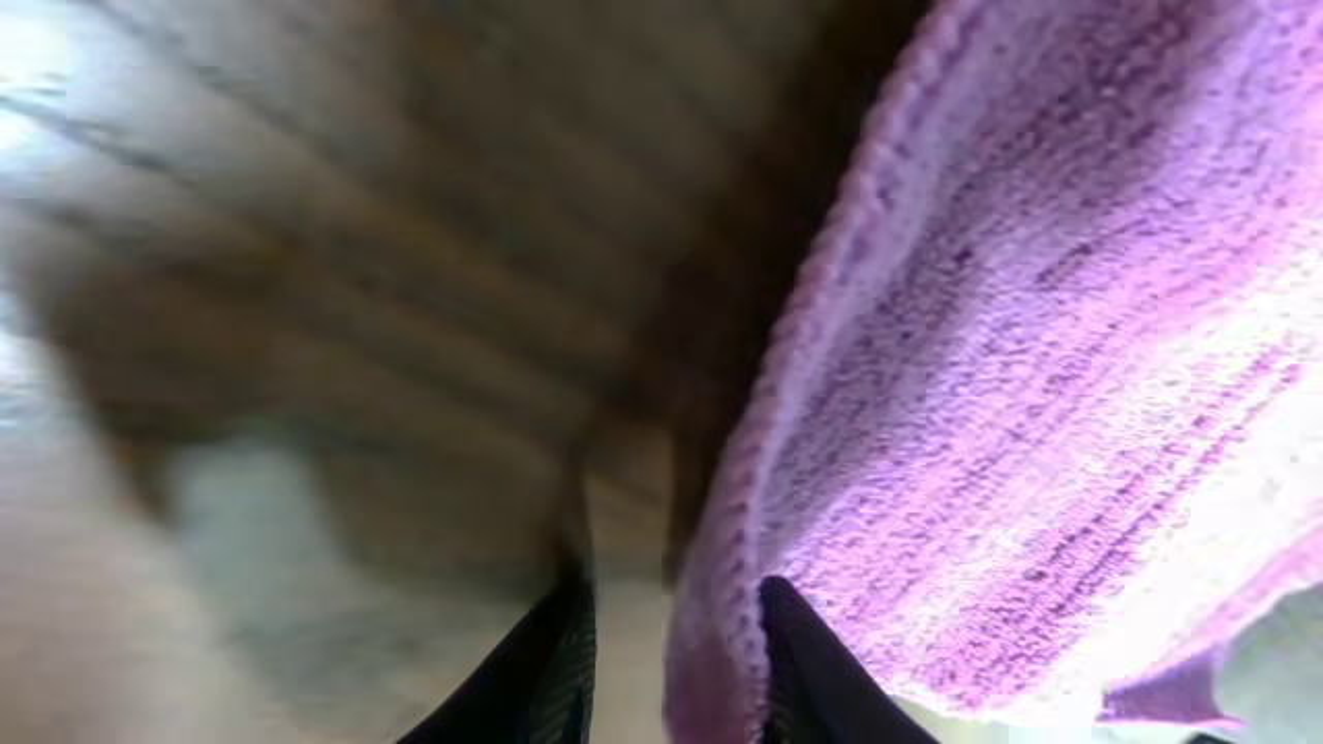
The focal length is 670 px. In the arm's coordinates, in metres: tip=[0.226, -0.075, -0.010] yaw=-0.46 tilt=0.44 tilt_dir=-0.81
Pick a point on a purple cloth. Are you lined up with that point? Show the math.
Purple cloth: at (1022, 472)
Where the gripper would land: (660, 609)
Gap right in the image ≈ 0.068 m
Gap up in the image ≈ 0.002 m
Image right, in the arm's axes = (cos(yaw), sin(yaw)) = (cos(-0.46), sin(-0.46)) = (0.896, -0.444)
Image up, in the arm's axes = (-sin(yaw), cos(yaw)) = (0.444, 0.896)
Move = gap right * image right + gap up * image up = 0.068 * (0.896, -0.444) + 0.002 * (0.444, 0.896) = (0.062, -0.028) m
Target = tip + move = (0.226, -0.075) + (0.062, -0.028) = (0.288, -0.103) m
Length of the move = sqrt(0.062^2 + (-0.028)^2) = 0.068 m
Lined up (within 0.02 m)? 0.068 >= 0.02, so no
